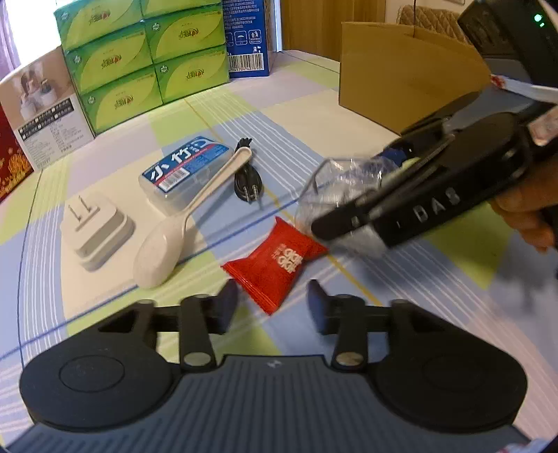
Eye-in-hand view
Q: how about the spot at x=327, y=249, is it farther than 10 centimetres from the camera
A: yep
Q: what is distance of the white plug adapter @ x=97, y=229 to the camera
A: 18.0 centimetres
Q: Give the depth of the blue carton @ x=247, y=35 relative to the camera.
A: 38.1 centimetres
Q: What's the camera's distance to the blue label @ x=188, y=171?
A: 21.3 centimetres
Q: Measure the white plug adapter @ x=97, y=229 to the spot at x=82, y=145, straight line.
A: 26.6 centimetres
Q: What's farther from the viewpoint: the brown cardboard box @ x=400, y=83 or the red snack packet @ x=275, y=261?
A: the brown cardboard box
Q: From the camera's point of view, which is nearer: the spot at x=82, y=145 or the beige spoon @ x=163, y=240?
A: the beige spoon @ x=163, y=240
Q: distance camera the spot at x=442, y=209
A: 8.9 centimetres
